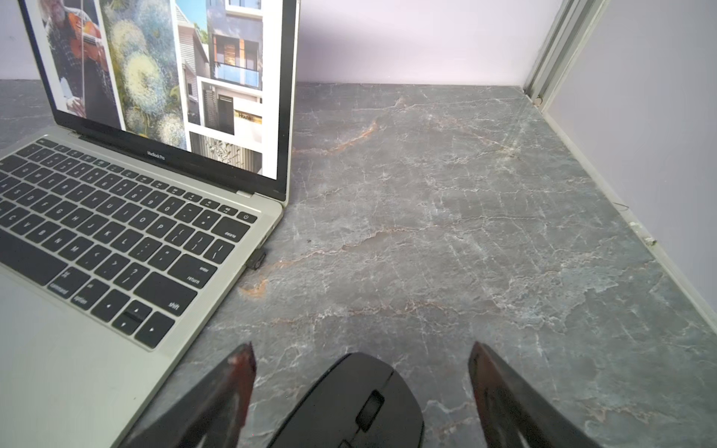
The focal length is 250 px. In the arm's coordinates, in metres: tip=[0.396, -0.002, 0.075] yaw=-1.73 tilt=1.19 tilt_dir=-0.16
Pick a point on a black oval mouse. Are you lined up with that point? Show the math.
Black oval mouse: at (359, 409)
Where the gripper would land if lowered vertically: (362, 383)
Error right in the image ≈ -0.001 m
Error up in the image ≈ -0.010 m
Image right, in the arm's axes = (cos(yaw), sin(yaw)) = (cos(-1.73), sin(-1.73)) = (-0.159, -0.987)
Image up, in the arm's axes = (-sin(yaw), cos(yaw)) = (0.987, -0.159)
Move = error right × image right + error up × image up = -0.001 × (-0.159, -0.987) + (-0.010) × (0.987, -0.159) = (-0.010, 0.003) m
New position = tip + move = (0.396, -0.002) + (-0.010, 0.003) = (0.386, 0.001) m
Distance to move = √((-0.010)² + 0.003²) = 0.010 m
Lined up (within 0.02 m)? 0.010 < 0.02, so yes
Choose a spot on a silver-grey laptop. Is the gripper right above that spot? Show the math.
Silver-grey laptop: at (145, 193)
Where the gripper would land if lowered vertically: (362, 383)
Error right in the image ≈ -0.189 m
Error up in the image ≈ 0.133 m
Image right, in the arm's axes = (cos(yaw), sin(yaw)) = (cos(-1.73), sin(-1.73)) = (-0.159, -0.987)
Image up, in the arm's axes = (-sin(yaw), cos(yaw)) = (0.987, -0.159)
Move = error right × image right + error up × image up = -0.189 × (-0.159, -0.987) + 0.133 × (0.987, -0.159) = (0.161, 0.165) m
New position = tip + move = (0.396, -0.002) + (0.161, 0.165) = (0.557, 0.163) m
Distance to move = √(0.161² + 0.165²) = 0.231 m
Lined up (within 0.02 m)? 0.231 ≥ 0.02, so no
